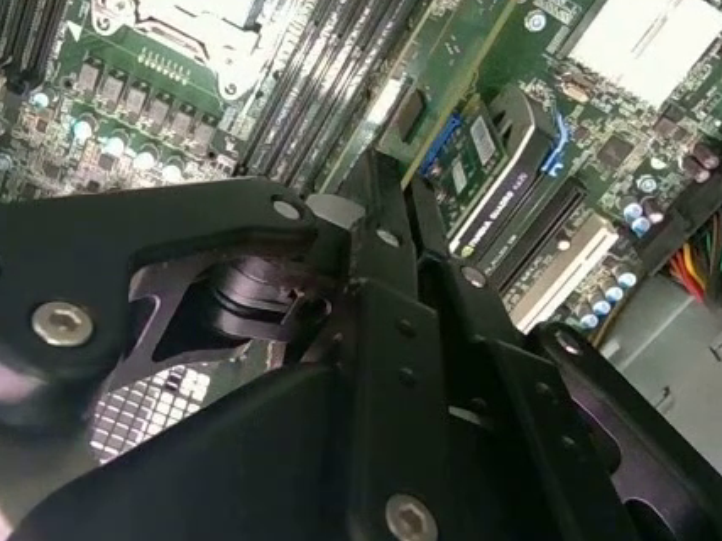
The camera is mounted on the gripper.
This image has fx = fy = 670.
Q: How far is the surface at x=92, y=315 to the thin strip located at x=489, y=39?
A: Approximately 224 mm.
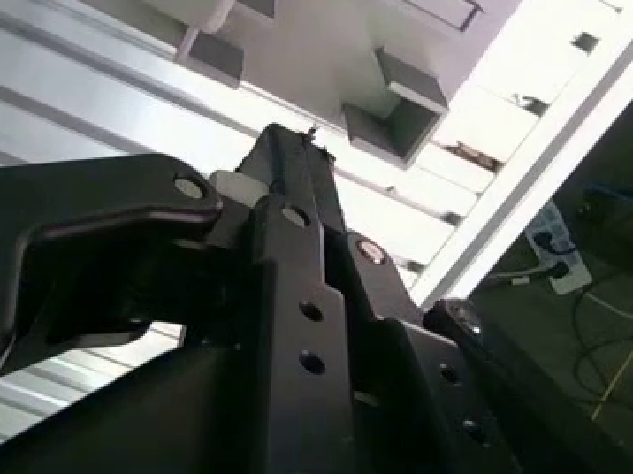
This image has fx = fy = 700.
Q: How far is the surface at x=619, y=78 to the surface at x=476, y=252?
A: Approximately 125 mm.
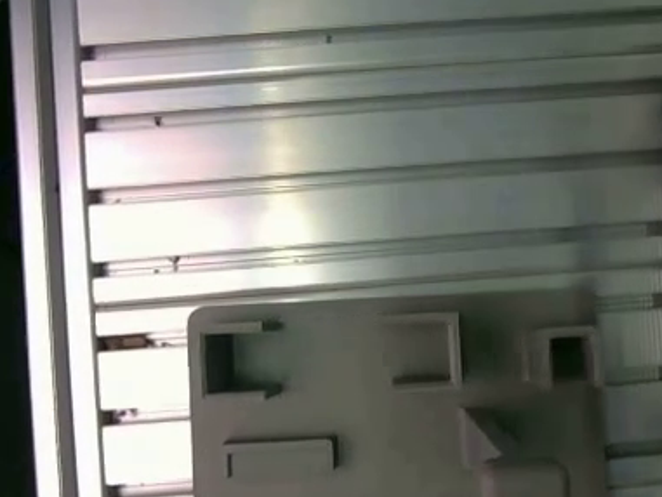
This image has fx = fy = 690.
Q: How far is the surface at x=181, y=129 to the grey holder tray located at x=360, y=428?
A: Approximately 188 mm.
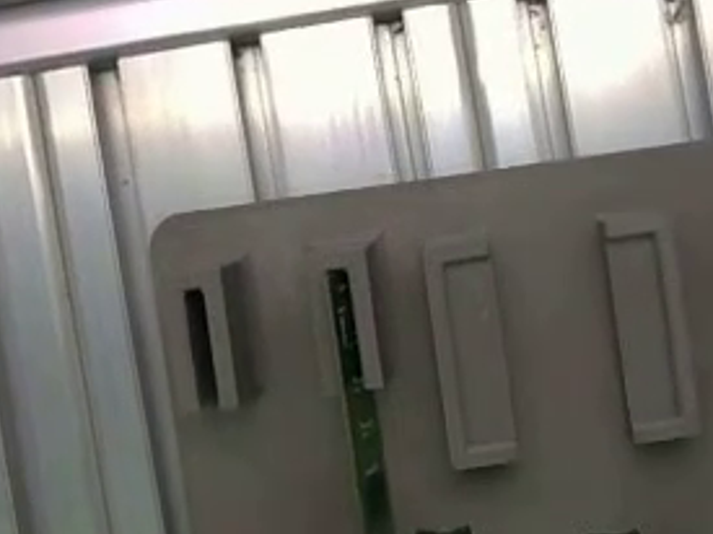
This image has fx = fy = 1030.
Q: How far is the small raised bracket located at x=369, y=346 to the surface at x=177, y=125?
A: Approximately 85 mm.
